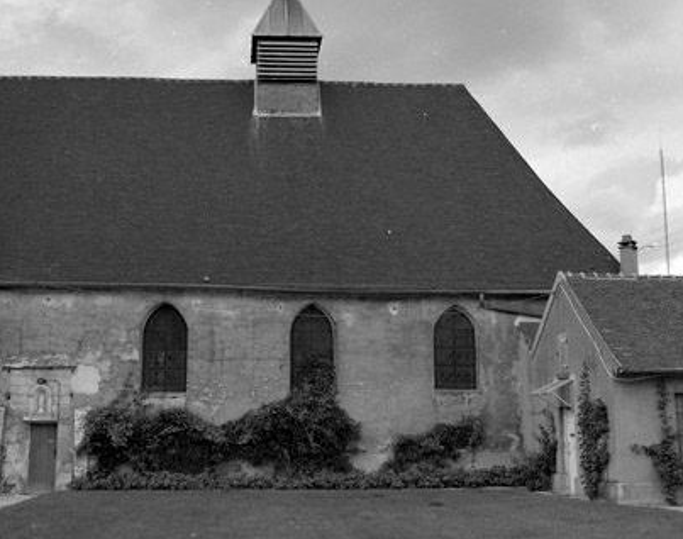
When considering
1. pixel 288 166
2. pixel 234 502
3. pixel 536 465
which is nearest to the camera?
pixel 234 502

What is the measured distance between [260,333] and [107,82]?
955cm

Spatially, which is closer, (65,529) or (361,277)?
(65,529)

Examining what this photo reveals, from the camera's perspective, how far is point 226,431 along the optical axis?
73.4 ft

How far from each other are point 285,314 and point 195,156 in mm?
5561

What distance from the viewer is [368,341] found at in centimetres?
2362

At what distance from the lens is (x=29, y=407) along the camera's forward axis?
22.0 m

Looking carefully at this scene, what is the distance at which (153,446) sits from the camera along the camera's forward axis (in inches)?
862

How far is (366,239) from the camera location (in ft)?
80.6

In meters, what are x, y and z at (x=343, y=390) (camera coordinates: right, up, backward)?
(0.03, -2.98, -23.28)

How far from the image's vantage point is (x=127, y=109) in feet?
87.7

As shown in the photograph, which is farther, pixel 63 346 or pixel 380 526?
pixel 63 346

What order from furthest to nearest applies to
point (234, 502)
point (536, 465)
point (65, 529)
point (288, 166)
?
point (288, 166)
point (536, 465)
point (234, 502)
point (65, 529)

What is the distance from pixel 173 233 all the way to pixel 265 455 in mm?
6072

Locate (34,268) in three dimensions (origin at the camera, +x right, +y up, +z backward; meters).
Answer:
(-7.51, 0.02, -22.45)

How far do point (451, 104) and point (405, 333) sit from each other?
8.40 metres

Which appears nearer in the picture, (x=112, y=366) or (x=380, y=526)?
(x=380, y=526)

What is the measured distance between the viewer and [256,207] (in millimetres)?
24881

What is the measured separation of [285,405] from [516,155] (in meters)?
10.6

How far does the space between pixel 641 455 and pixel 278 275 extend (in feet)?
31.6

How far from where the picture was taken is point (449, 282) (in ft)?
78.4

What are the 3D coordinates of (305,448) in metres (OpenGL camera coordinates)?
(-0.86, -4.28, -22.56)

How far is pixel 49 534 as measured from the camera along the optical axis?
12594 mm
